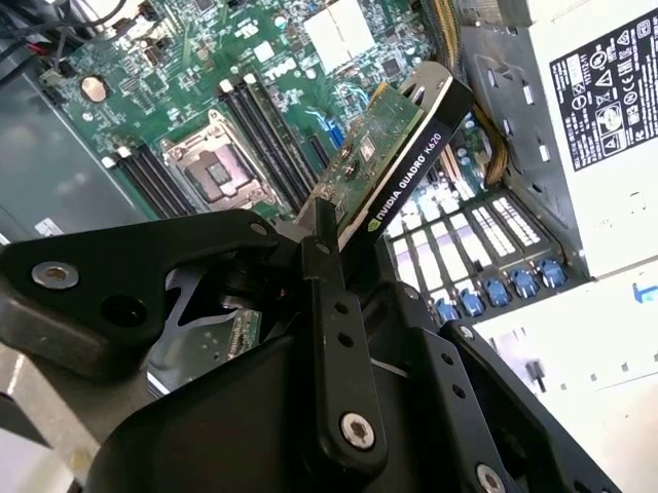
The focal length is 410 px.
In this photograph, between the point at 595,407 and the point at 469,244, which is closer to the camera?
the point at 469,244

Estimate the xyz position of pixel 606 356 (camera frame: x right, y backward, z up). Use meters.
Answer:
(0.368, -0.533, -0.147)

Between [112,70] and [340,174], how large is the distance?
0.925 ft

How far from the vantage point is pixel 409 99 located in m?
0.145

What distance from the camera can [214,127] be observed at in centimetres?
36.2

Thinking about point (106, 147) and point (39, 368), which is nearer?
point (39, 368)

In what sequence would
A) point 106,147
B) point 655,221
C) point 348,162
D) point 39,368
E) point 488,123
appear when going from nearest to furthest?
point 39,368 → point 348,162 → point 655,221 → point 488,123 → point 106,147

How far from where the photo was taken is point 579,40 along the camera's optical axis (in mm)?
198

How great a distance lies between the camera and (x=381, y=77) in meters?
0.342

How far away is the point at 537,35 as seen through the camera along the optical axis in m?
0.198

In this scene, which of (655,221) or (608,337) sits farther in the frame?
(608,337)

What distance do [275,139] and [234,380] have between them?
12.67 inches

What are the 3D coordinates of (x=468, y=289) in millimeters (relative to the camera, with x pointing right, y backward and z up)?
(109, -316, -34)

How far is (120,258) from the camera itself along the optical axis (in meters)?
0.078

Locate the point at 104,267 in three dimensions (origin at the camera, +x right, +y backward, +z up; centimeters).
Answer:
(-4.1, -7.4, -0.4)

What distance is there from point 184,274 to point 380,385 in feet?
0.165

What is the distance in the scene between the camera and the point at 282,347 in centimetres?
8.2

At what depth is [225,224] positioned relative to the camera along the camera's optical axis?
104 millimetres

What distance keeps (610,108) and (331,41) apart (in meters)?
0.206

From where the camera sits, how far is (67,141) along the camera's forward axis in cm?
35.4

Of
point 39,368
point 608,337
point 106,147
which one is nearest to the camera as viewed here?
point 39,368

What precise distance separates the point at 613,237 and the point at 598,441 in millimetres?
543

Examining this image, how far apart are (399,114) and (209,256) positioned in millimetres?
88
